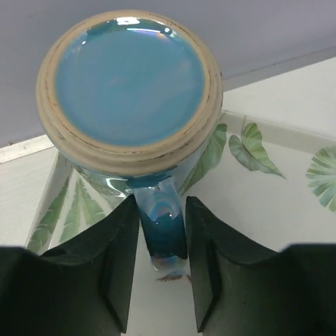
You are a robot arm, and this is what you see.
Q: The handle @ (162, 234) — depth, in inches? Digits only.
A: 4.6
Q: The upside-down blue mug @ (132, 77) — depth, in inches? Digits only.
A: 4.6
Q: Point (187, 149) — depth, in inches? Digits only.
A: 4.5
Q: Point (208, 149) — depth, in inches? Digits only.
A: 9.0
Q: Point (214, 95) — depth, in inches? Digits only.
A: 4.7
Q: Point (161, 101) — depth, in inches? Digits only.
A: 4.5
